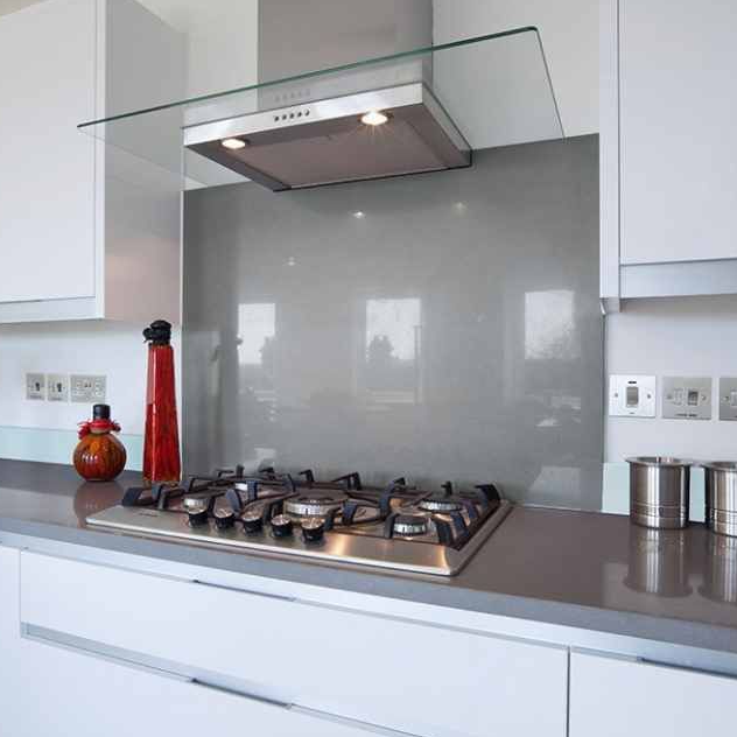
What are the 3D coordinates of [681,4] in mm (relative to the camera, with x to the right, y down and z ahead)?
(546, -635, 1119)

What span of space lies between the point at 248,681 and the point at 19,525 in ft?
2.00

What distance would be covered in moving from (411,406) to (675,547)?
2.28 feet

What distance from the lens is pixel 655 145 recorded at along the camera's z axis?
1130 mm

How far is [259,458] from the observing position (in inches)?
71.6

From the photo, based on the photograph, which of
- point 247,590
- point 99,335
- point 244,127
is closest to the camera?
point 247,590

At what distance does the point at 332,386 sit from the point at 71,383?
38.8 inches

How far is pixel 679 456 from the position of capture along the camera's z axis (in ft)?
4.70

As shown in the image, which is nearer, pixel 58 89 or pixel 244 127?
pixel 244 127

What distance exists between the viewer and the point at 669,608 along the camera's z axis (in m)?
0.88

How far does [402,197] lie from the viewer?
5.41ft

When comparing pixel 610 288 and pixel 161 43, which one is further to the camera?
pixel 161 43

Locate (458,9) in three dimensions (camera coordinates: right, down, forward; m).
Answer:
(0.23, -0.92, 1.64)

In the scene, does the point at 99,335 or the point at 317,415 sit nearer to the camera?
the point at 317,415

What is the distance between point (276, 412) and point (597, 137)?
1075mm

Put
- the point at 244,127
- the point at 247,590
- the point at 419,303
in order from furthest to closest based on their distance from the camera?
the point at 419,303, the point at 244,127, the point at 247,590

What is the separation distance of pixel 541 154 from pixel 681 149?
44cm

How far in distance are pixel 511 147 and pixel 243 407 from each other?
100cm

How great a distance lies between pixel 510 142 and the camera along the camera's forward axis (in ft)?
5.02

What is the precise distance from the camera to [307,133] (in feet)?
4.39

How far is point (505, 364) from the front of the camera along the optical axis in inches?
61.3

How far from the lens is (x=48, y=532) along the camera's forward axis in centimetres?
129

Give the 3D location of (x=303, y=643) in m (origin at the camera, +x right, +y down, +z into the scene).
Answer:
(-0.11, 0.45, 1.04)
